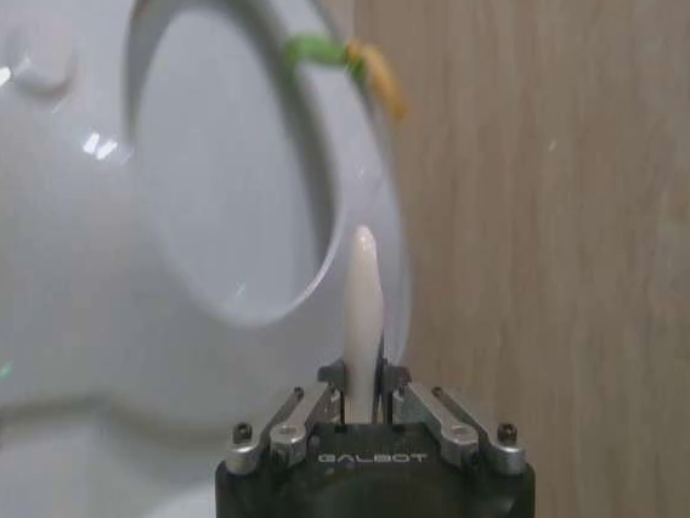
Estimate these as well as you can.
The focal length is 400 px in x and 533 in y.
[request] Tell me how far into the scene the surface at (x=147, y=375) sits, measured from the camera.
1: 0.29 m
2: 0.63 m
3: 0.14 m
[reply] 1
[request] Check if the surface at (x=498, y=38) is closer to camera than the surface at (x=331, y=28).
1: Yes
2: No
[reply] 2
[request] Need the farther of the surface at (x=461, y=77) and the surface at (x=597, y=281) from the camera.
1: the surface at (x=597, y=281)
2: the surface at (x=461, y=77)
[reply] 2
[request] Could you estimate how far the surface at (x=655, y=319) is from the camera?
1: 0.94 m
2: 0.55 m
3: 0.32 m
4: 1.63 m
[reply] 2
[request] Please report the distance between the lens and the surface at (x=314, y=13).
1: 0.51 m
2: 0.26 m
3: 1.02 m
[reply] 1
